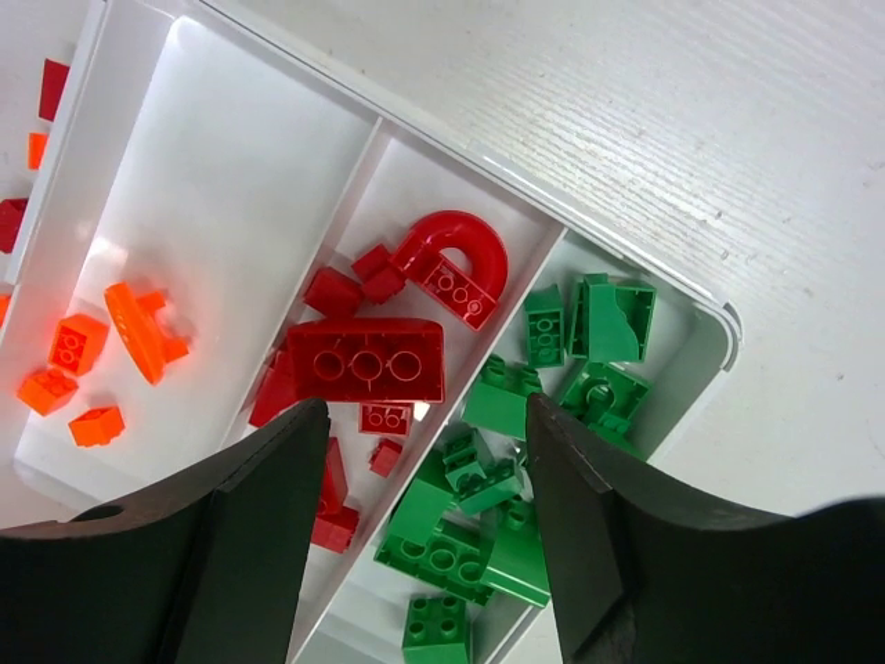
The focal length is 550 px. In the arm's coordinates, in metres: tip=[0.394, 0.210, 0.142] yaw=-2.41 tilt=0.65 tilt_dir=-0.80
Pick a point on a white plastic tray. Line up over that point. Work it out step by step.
White plastic tray: pixel (213, 172)
Going straight down, the gripper lands at: (438, 343)
Error right in the image ≈ -0.099 m
Error up in the image ≈ 0.071 m
Image right, in the arm's axes = (cos(yaw), sin(yaw)) = (cos(-2.41), sin(-2.41)) = (-0.744, -0.668)
Image up, in the arm's axes = (-sin(yaw), cos(yaw)) = (0.668, -0.744)
Move = error right × image right + error up × image up = -0.099 × (-0.744, -0.668) + 0.071 × (0.668, -0.744) = (0.121, 0.013) m
Goal = tip + move = (0.394, 0.210) + (0.121, 0.013) = (0.515, 0.223) m
Length of the move = √(0.121² + 0.013²) = 0.122 m
Lined up already (within 0.02 m)? 0.122 ≥ 0.02, so no
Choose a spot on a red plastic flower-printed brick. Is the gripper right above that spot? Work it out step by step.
Red plastic flower-printed brick: pixel (349, 358)
Going straight down, the gripper lands at: (438, 343)
Error right in the image ≈ -0.037 m
Error up in the image ≈ -0.007 m
Image right, in the arm's axes = (cos(yaw), sin(yaw)) = (cos(-2.41), sin(-2.41)) = (-0.744, -0.668)
Image up, in the arm's axes = (-sin(yaw), cos(yaw)) = (0.668, -0.744)
Move = error right × image right + error up × image up = -0.037 × (-0.744, -0.668) + (-0.007) × (0.668, -0.744) = (0.023, 0.030) m
Goal = tip + move = (0.394, 0.210) + (0.023, 0.030) = (0.417, 0.240) m
Length of the move = √(0.023² + 0.030²) = 0.038 m
Lined up (within 0.02 m)? 0.038 ≥ 0.02, so no
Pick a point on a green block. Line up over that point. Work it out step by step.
Green block: pixel (450, 563)
Going straight down, the gripper lands at: (438, 343)
Error right in the image ≈ 0.002 m
Error up in the image ≈ -0.121 m
Image right, in the arm's axes = (cos(yaw), sin(yaw)) = (cos(-2.41), sin(-2.41)) = (-0.744, -0.668)
Image up, in the arm's axes = (-sin(yaw), cos(yaw)) = (0.668, -0.744)
Move = error right × image right + error up × image up = 0.002 × (-0.744, -0.668) + (-0.121) × (0.668, -0.744) = (-0.082, 0.089) m
Goal = tip + move = (0.394, 0.210) + (-0.082, 0.089) = (0.312, 0.299) m
Length of the move = √((-0.082)² + 0.089²) = 0.121 m
Lined up already (within 0.02 m)? 0.121 ≥ 0.02, so no
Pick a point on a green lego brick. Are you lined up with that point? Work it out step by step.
Green lego brick: pixel (437, 637)
Going straight down, the gripper lands at: (438, 343)
Error right in the image ≈ -0.004 m
Error up in the image ≈ -0.153 m
Image right, in the arm's axes = (cos(yaw), sin(yaw)) = (cos(-2.41), sin(-2.41)) = (-0.744, -0.668)
Image up, in the arm's axes = (-sin(yaw), cos(yaw)) = (0.668, -0.744)
Move = error right × image right + error up × image up = -0.004 × (-0.744, -0.668) + (-0.153) × (0.668, -0.744) = (-0.099, 0.117) m
Goal = tip + move = (0.394, 0.210) + (-0.099, 0.117) = (0.295, 0.327) m
Length of the move = √((-0.099)² + 0.117²) = 0.153 m
Lined up (within 0.02 m)? 0.153 ≥ 0.02, so no
